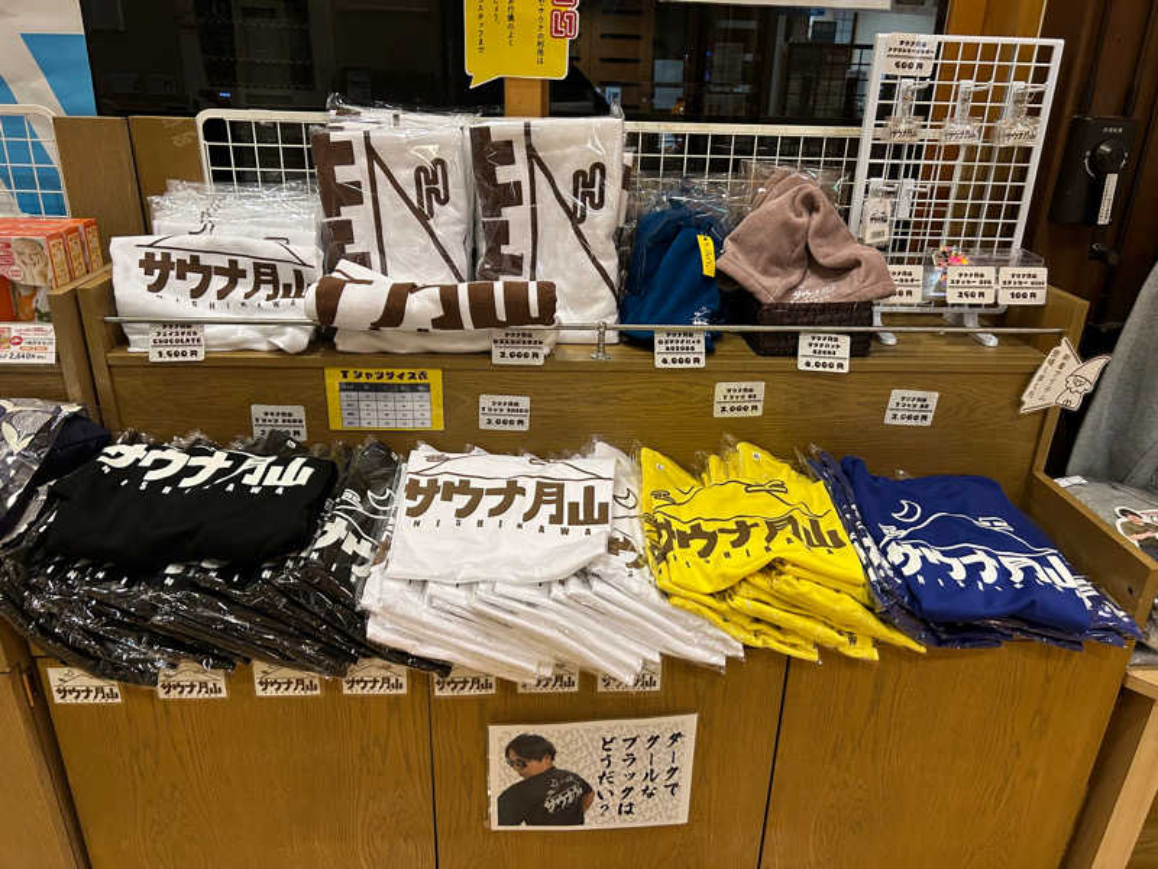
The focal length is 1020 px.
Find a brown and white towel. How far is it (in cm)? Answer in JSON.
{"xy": [424, 310], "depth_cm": 151.9}
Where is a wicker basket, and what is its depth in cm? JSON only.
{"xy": [801, 319], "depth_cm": 163.4}
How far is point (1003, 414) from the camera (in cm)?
172.9
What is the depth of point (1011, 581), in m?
1.42
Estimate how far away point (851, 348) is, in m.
1.67
